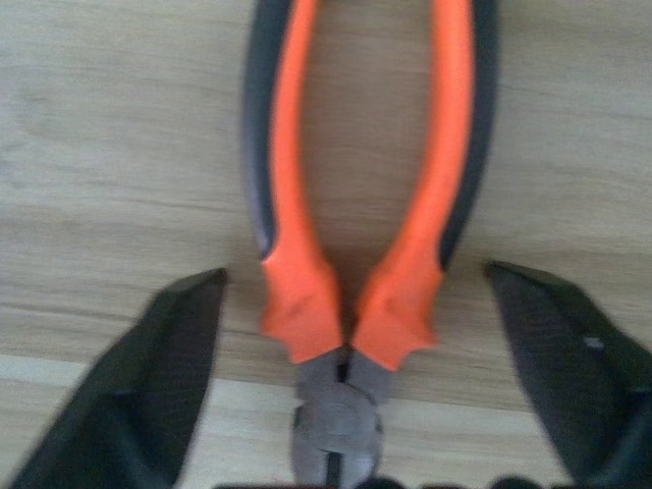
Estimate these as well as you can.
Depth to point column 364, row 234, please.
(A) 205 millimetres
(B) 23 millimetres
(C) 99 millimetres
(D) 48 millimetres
(C)

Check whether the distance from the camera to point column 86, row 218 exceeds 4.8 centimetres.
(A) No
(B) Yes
(B)

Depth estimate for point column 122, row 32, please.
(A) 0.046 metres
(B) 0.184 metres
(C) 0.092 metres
(C)

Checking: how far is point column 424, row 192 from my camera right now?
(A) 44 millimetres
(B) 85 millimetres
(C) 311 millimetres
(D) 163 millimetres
(B)

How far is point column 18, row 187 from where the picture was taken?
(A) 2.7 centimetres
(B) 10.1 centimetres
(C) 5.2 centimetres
(B)

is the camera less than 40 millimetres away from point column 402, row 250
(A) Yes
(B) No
(B)

